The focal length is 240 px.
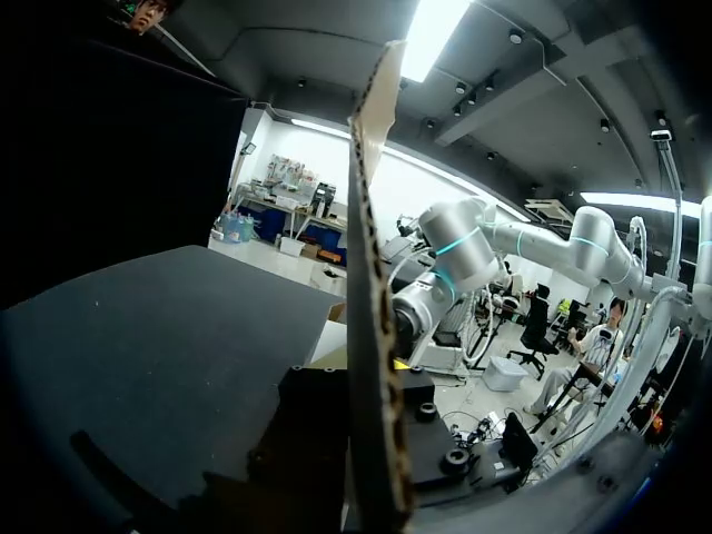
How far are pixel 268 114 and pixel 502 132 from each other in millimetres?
4677

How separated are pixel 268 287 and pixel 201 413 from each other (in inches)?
16.94

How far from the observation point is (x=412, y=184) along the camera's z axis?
4691 millimetres

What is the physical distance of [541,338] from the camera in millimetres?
2199

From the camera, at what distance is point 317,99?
12.981ft

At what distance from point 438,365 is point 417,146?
4058 millimetres

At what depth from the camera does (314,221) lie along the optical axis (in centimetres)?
443.3

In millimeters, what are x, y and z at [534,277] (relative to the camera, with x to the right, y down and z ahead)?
(4321, 405, 4556)

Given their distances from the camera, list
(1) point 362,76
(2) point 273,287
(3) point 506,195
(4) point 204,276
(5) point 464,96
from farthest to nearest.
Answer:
(3) point 506,195 → (1) point 362,76 → (5) point 464,96 → (2) point 273,287 → (4) point 204,276

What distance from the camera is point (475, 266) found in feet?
1.311

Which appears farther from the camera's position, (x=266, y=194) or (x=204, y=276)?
(x=266, y=194)

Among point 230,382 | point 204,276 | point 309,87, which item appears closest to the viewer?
point 230,382

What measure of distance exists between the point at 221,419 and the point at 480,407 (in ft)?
6.426

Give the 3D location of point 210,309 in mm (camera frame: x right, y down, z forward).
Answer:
(-287, 95, 388)

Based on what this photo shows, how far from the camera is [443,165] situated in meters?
4.282

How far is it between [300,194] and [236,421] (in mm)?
4888

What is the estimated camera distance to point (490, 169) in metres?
4.272

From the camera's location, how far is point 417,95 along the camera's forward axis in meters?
3.141

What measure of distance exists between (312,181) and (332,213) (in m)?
0.830

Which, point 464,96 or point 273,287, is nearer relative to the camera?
point 273,287

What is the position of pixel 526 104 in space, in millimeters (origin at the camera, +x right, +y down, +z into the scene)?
(2257, -2100, 1981)

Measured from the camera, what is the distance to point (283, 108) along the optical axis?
3981 mm

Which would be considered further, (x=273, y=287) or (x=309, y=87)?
(x=309, y=87)
